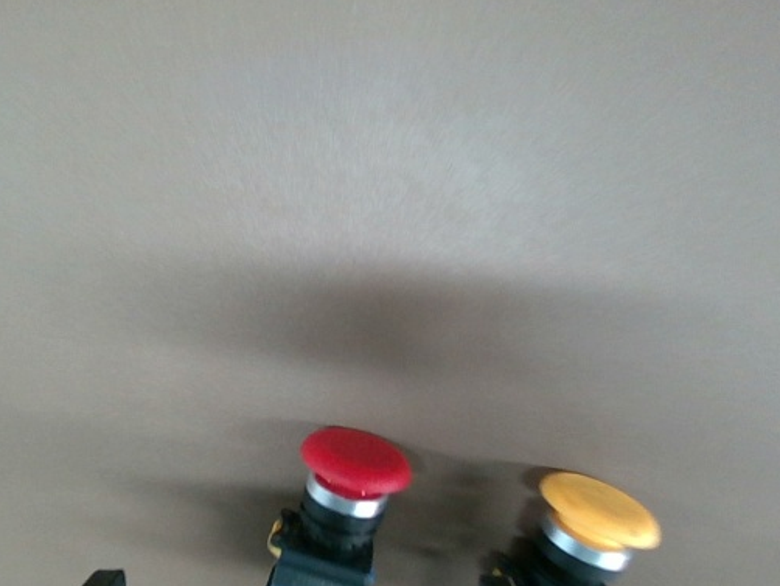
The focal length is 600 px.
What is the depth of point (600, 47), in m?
0.19
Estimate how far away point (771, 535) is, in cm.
21.8
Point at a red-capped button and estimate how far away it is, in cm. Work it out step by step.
Pixel: (351, 462)
Opposite edges: (302, 447), (408, 482)
Size in pixels = sqrt((408 - 302)**2 + (482 - 447)**2) = 112 px
True size ~ 3.8 cm
Distance from the camera = focal length * true size / size in pixels = 600 * 3.8 / 112 = 20.4 cm
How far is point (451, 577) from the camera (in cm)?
23.5
